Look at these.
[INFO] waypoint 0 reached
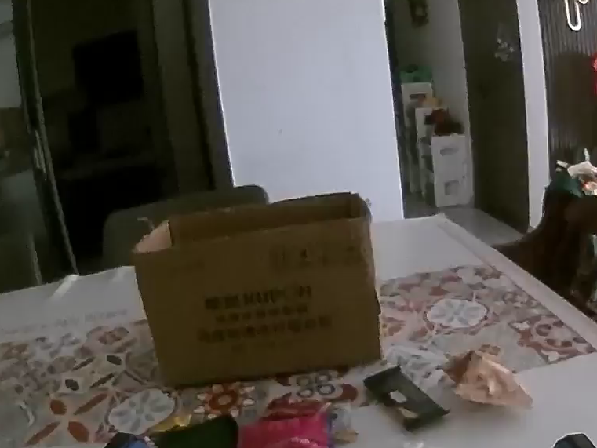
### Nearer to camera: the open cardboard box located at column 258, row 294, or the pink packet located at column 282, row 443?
the pink packet

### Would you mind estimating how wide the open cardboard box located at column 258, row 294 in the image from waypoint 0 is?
227 mm

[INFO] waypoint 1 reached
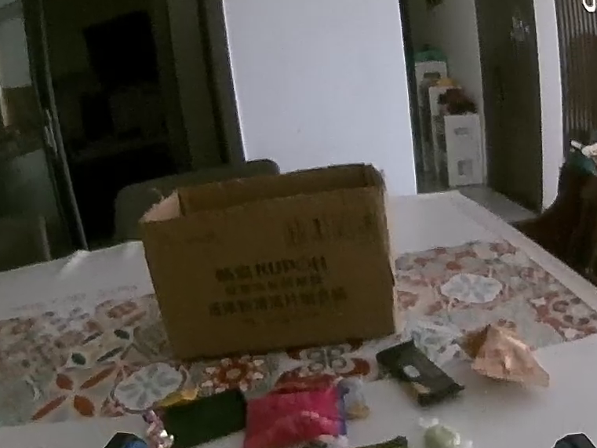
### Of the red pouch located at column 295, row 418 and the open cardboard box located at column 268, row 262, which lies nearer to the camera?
the red pouch

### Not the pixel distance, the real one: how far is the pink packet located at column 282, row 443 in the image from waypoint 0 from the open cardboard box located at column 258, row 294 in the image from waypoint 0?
150 mm

